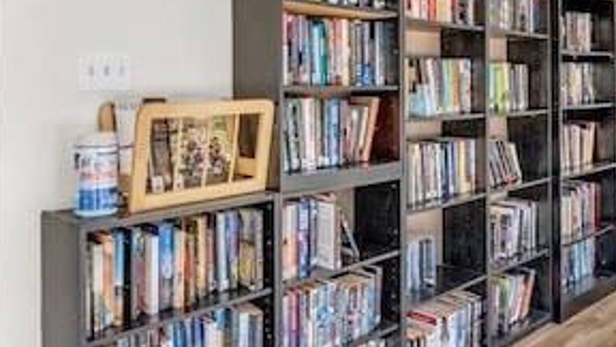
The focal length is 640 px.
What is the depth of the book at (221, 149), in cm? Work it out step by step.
Edges: (223, 116), (219, 183)
Real size: about 20.7 cm
Size in the image = sqrt((223 - 219)^2 + (183 - 116)^2) = 67 px
Distance from the camera = focal length * real size / size in the image = 640 * 20.7 / 67 = 197.7 cm
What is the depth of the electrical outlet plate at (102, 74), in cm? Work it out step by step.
Edges: (78, 71), (132, 71)
Real size: about 16.1 cm
Size in the image = 132 - 78 = 54 px
Distance from the camera = focal length * real size / size in the image = 640 * 16.1 / 54 = 190.8 cm
